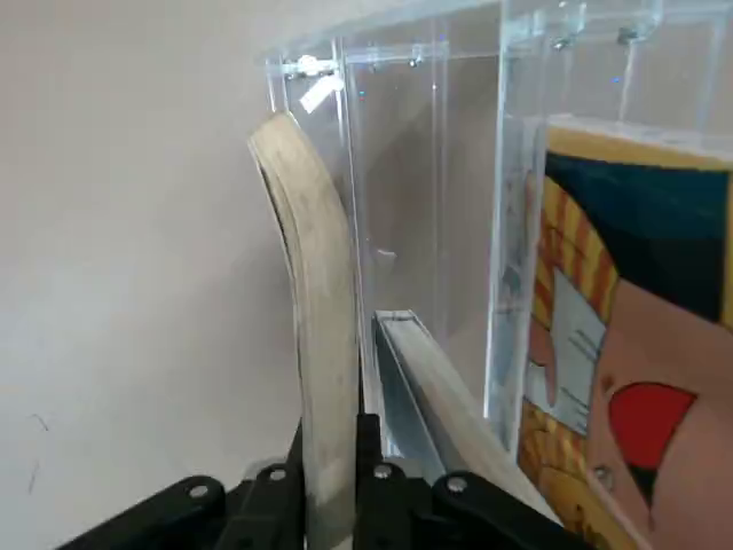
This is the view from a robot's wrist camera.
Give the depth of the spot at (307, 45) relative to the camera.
roughly 11.0 inches

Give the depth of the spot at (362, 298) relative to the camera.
roughly 13.7 inches

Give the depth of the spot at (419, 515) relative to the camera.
roughly 3.9 inches

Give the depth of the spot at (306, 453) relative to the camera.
roughly 4.6 inches

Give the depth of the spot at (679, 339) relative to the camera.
roughly 3.3 inches

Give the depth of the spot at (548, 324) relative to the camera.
roughly 5.2 inches

